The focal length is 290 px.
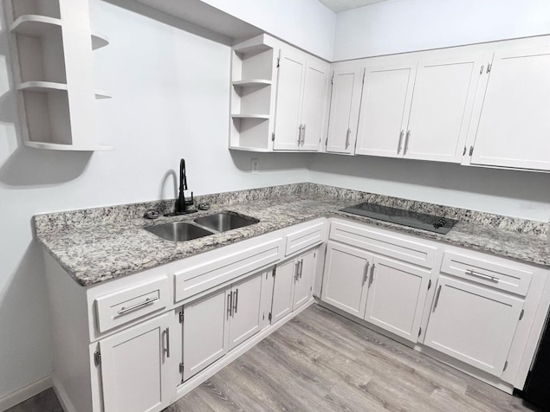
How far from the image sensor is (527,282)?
5.51ft

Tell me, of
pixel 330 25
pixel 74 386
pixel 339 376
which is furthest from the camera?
pixel 330 25

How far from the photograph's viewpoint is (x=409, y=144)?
2309 millimetres

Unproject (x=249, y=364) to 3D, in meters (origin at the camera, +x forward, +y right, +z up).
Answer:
(1.91, -0.17, -1.04)

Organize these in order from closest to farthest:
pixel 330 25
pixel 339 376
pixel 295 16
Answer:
pixel 339 376
pixel 295 16
pixel 330 25

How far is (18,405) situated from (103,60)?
1.88 metres

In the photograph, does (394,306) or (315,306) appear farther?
(315,306)

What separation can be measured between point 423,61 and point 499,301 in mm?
1745

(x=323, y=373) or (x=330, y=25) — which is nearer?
(x=323, y=373)

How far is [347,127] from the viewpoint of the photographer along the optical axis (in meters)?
2.63

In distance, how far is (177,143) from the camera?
6.47ft

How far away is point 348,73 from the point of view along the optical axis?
2.57 m

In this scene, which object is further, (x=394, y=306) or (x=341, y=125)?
(x=341, y=125)

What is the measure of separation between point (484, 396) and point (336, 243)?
1.32 m

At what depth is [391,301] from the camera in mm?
2186

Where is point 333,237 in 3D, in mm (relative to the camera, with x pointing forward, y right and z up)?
(2433, 485, -264)

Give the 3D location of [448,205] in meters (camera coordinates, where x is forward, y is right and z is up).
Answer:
(2.41, 1.44, 0.00)

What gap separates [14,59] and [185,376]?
1773 mm

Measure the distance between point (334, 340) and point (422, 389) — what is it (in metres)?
0.62

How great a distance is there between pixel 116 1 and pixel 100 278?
145 centimetres

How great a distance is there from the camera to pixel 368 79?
8.06 feet

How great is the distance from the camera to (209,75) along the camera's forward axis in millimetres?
2075

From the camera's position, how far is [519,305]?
1716 millimetres
